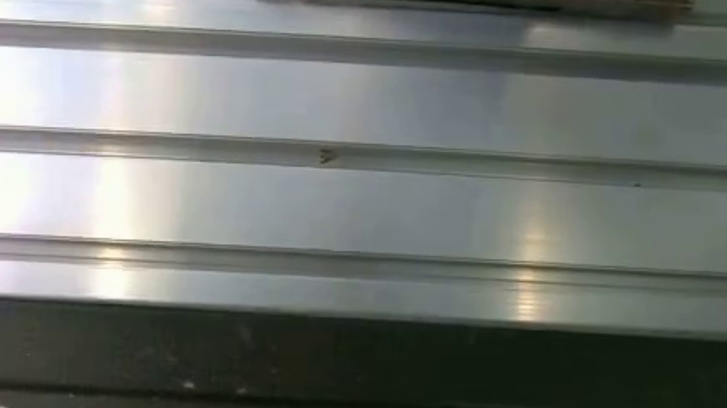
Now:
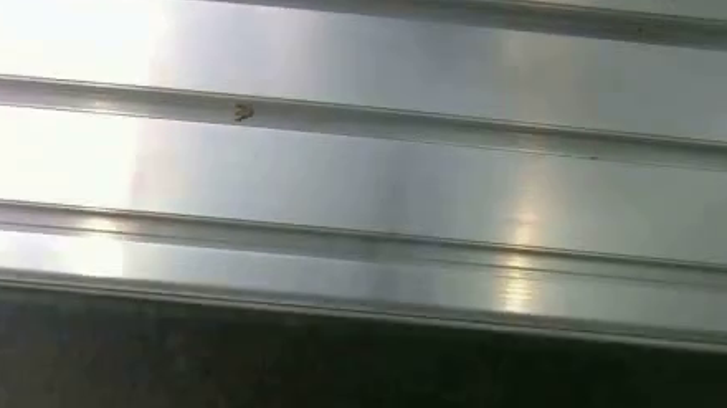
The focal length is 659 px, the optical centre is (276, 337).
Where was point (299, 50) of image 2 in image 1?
[374, 100]
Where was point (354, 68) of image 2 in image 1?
[422, 115]
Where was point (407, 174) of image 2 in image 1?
[472, 205]
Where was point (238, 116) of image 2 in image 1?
[322, 159]
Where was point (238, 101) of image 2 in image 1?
[323, 147]
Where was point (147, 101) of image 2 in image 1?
[242, 149]
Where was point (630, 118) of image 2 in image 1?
[666, 149]
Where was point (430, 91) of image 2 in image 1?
[490, 132]
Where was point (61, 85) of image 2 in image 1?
[167, 138]
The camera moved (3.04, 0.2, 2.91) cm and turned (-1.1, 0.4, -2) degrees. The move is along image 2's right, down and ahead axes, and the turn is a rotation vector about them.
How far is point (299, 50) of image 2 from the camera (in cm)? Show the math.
Same point in image 1: (374, 100)
Lens distortion: small
Corrected for the turn = (374, 100) rotated by (1.1, -0.4, 2) degrees = (378, 89)
Parallax in x = 378 - 299 = 79 px
Pixels from centre = 378 - 276 = 102 px
Depth = (focal length × move right - pixels from centre × move ahead) / parallax = (659 × 3.04 - 102 × 2.91) / 79 = (2003.36 - 296.82) / 79 = 1706.54 / 79 = 21.6 cm
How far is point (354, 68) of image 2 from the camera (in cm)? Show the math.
Same point in image 1: (422, 115)
Lens distortion: small
Corrected for the turn = (422, 115) rotated by (1.1, -0.4, 2) degrees = (426, 106)
Parallax in x = 426 - 354 = 72 px
Pixels from centre = 426 - 276 = 150 px
Depth = (focal length × move right - pixels from centre × move ahead) / parallax = (659 × 3.04 - 150 × 2.91) / 72 = (2003.36 - 436.5) / 72 = 1566.86 / 72 = 21.8 cm
